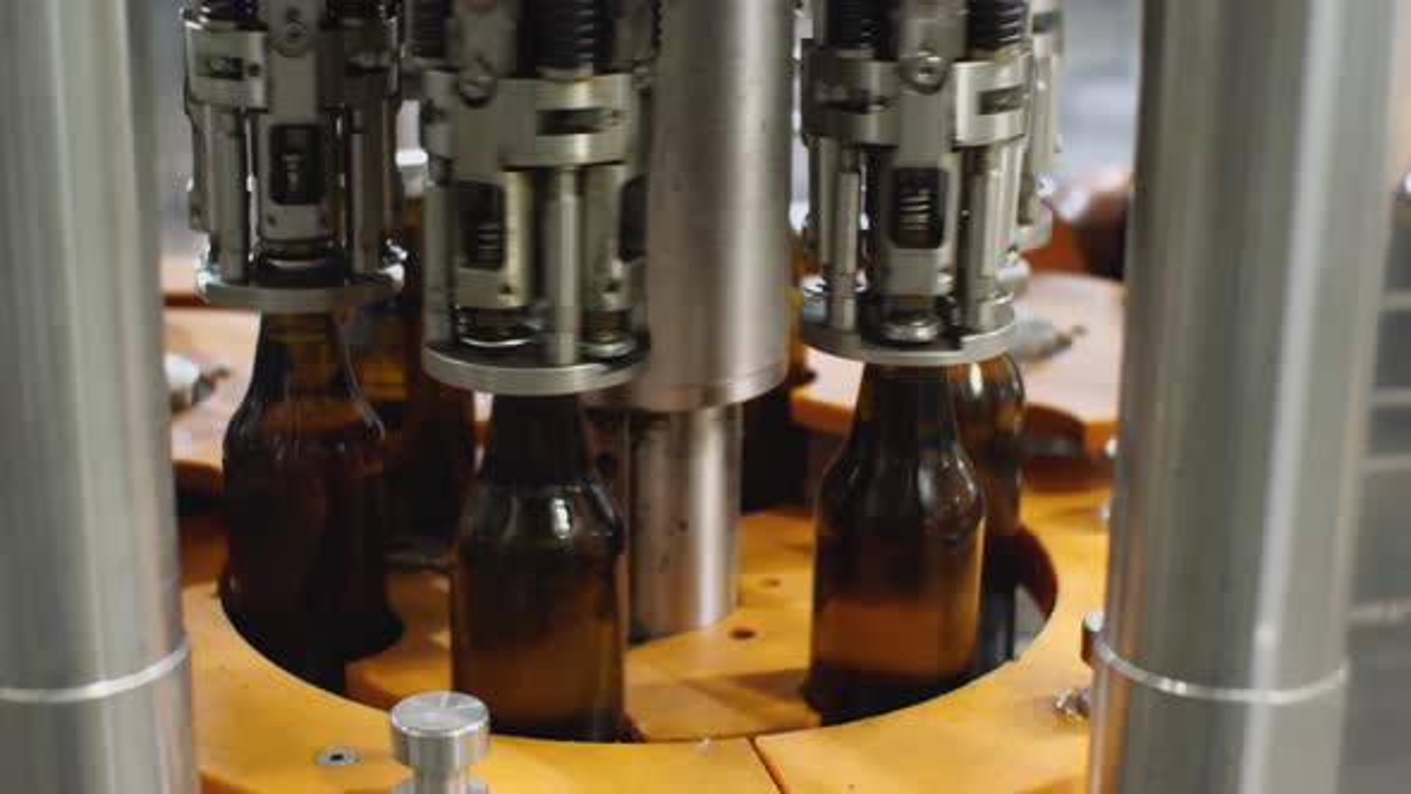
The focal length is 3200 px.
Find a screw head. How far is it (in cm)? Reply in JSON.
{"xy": [441, 730], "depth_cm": 103.5}
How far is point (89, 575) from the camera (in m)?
0.994
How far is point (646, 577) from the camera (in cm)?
127.3
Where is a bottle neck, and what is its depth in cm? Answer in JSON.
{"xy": [302, 357], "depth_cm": 125.3}
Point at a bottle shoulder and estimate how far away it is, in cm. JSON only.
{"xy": [902, 496], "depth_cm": 120.9}
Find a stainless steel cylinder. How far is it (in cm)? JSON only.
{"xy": [685, 520], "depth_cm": 126.0}
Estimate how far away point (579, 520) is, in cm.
115.5
